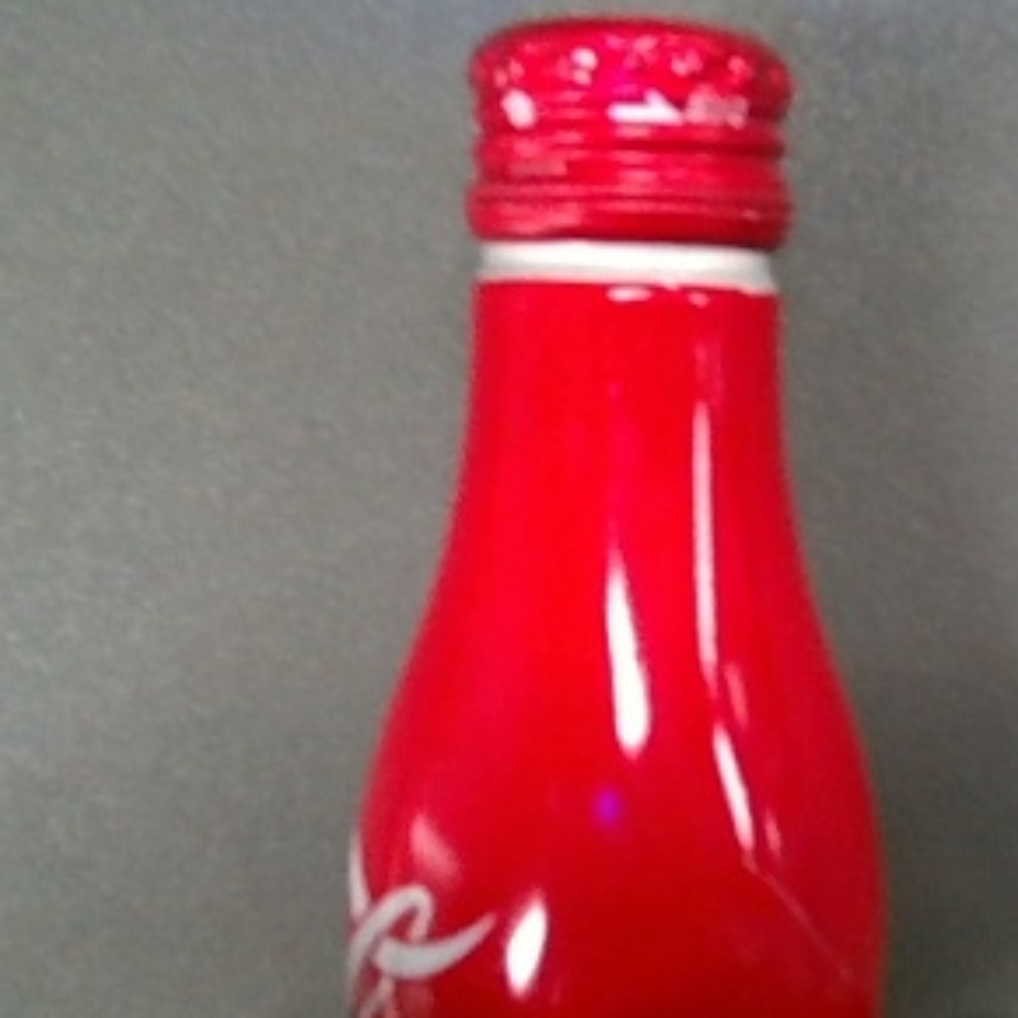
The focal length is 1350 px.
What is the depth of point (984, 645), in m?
0.150
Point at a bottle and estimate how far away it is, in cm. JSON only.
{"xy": [617, 848], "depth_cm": 10.6}
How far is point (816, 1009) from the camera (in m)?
0.113
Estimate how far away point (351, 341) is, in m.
0.147
